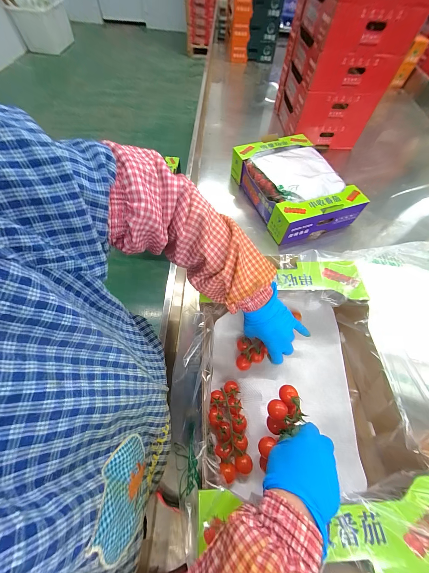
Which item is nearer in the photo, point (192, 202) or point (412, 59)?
point (192, 202)

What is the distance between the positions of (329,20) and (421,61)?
1195 mm

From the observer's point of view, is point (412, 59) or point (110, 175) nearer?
point (110, 175)

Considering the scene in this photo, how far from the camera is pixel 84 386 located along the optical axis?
15.9 centimetres

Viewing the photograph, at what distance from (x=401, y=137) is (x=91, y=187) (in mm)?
2042

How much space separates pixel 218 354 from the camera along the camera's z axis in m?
0.410

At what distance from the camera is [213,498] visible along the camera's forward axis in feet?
0.825

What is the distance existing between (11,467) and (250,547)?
0.172 meters

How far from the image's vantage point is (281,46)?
1.723 meters

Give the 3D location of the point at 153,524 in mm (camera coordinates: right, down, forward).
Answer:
(-108, 425, 389)

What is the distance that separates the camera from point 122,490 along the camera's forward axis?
0.176m

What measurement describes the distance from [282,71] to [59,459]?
150.6 centimetres

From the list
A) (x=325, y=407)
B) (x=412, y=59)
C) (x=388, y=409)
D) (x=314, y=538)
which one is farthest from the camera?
(x=412, y=59)

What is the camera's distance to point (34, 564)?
0.321ft

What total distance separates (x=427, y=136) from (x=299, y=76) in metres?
1.052

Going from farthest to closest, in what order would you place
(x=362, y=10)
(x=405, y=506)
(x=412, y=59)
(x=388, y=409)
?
1. (x=412, y=59)
2. (x=362, y=10)
3. (x=388, y=409)
4. (x=405, y=506)

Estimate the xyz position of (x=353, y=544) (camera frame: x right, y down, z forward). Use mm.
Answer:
(147, 274, 232)

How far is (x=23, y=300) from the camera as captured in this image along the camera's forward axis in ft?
0.423

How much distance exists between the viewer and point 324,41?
0.705m

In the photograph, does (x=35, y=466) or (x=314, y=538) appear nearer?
(x=35, y=466)

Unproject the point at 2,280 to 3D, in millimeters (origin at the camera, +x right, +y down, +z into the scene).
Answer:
(-116, -3, 119)

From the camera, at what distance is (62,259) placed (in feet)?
0.544

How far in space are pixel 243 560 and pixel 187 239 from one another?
29.3 centimetres
